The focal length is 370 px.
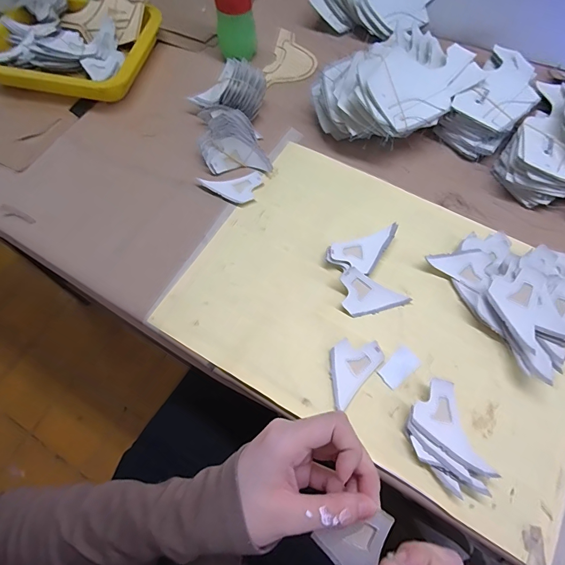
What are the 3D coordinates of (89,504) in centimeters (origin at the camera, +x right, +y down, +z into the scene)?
(-14.5, 16.7, 27.5)

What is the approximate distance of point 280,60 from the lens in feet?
1.920

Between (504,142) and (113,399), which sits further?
(113,399)

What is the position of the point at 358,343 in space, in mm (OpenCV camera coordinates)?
(81, 65, 390)

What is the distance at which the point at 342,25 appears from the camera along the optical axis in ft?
1.982

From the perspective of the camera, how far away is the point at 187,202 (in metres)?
0.484

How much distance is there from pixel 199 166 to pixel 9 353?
3.281ft

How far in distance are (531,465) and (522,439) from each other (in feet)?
0.073

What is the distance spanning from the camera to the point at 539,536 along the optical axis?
12.58 inches

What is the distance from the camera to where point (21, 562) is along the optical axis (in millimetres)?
272

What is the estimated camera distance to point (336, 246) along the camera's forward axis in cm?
42.8

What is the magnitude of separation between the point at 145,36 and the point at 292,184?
1.082ft

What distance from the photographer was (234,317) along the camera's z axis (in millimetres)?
417

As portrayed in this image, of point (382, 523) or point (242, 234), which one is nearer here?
point (382, 523)

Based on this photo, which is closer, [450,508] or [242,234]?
[450,508]

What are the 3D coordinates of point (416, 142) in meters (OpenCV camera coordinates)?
(0.181, -0.188, 0.492)

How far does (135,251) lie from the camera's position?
478 millimetres

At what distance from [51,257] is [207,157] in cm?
23.6

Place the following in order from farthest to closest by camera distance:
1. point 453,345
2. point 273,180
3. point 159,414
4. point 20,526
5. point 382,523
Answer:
point 159,414, point 273,180, point 453,345, point 20,526, point 382,523

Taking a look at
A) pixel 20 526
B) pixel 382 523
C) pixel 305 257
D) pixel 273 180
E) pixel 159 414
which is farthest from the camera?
pixel 159 414

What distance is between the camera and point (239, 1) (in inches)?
19.98

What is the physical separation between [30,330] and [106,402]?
1.096 ft

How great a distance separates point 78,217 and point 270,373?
12.78 inches
